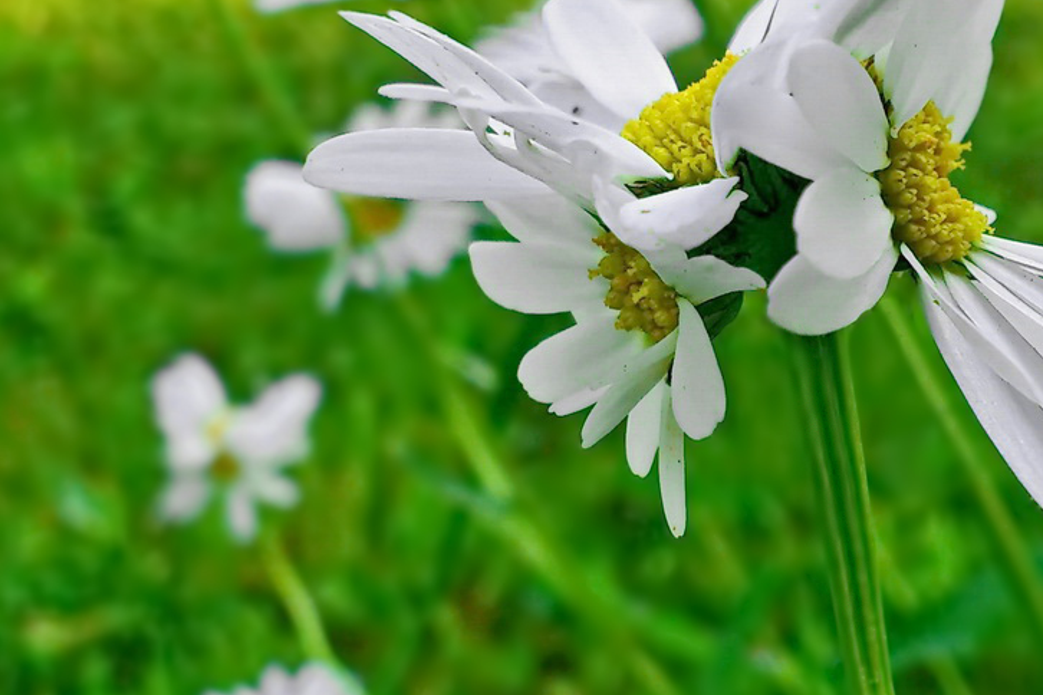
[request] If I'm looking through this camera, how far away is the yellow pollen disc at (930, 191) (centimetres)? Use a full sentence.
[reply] Judging by eye, the yellow pollen disc at (930, 191) is 17.0 cm from the camera.
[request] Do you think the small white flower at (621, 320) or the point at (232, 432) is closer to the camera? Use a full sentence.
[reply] Between the point at (232, 432) and the small white flower at (621, 320), the nearer to the camera turns out to be the small white flower at (621, 320).
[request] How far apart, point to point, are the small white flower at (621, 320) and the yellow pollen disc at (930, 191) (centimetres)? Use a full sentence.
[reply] The direct distance between the small white flower at (621, 320) and the yellow pollen disc at (930, 191) works out to 2.5 cm.
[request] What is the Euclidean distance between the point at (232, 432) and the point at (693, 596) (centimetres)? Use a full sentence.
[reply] The segment joining the point at (232, 432) and the point at (693, 596) has a length of 8.2 cm.
